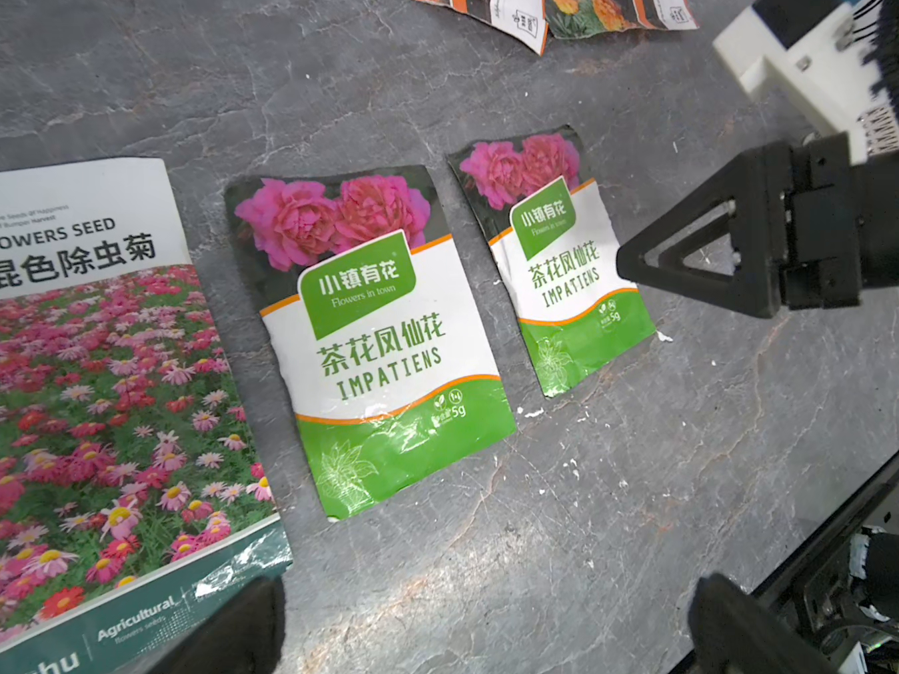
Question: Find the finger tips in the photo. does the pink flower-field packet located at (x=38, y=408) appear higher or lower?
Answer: Higher.

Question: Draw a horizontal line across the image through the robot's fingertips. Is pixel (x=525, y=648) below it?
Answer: Yes.

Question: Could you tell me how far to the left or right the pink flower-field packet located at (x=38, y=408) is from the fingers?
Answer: 6.2 inches left.

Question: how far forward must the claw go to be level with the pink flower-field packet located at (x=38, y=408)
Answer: About 2.7 inches.

